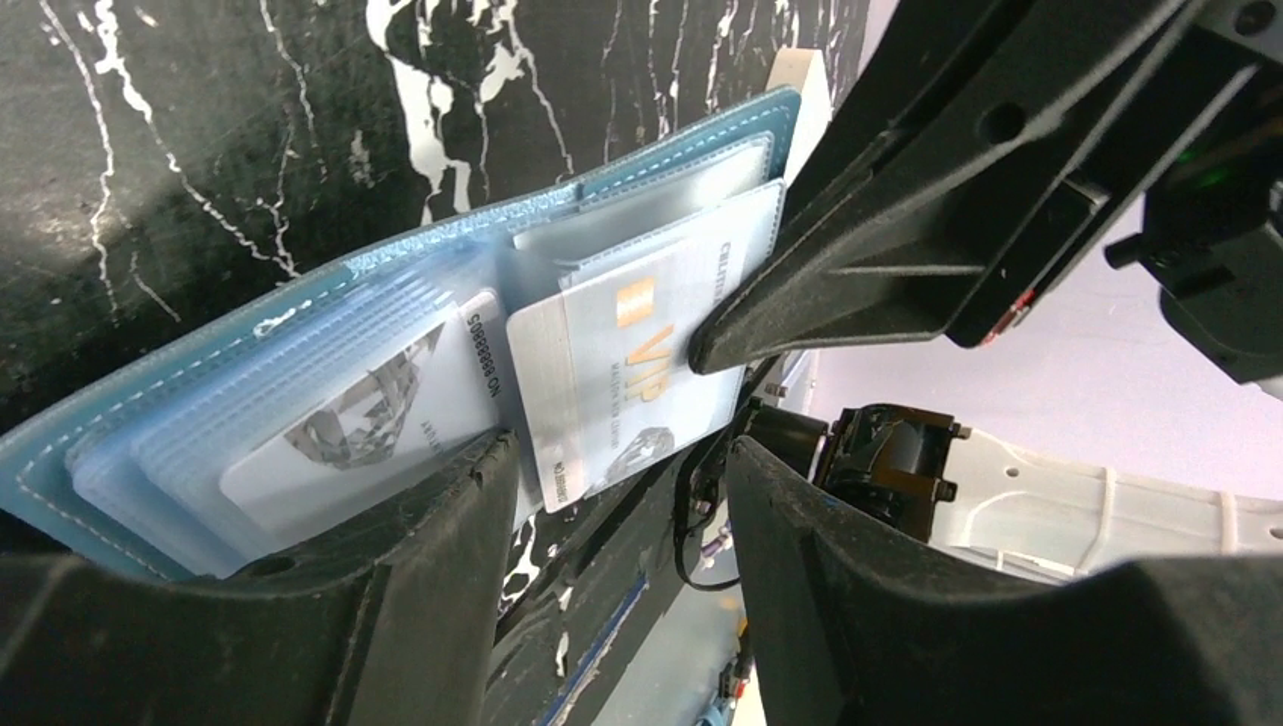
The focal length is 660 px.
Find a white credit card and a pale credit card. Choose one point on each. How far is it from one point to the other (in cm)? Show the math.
White credit card: at (380, 434), depth ≈ 12.0 cm
Pale credit card: at (621, 404), depth ≈ 15.6 cm
Gap across the image ≈ 4.4 cm
Depth gap = 15.6 − 12.0 = 3.6 cm
Distance = √(gap across the image² + depth gap²) = √(4.4² + 3.6²) = 5.7 cm
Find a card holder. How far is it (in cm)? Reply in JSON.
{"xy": [41, 499], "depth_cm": 8.9}
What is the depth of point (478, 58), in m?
0.17
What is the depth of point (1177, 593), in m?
0.03
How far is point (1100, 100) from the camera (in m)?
0.14
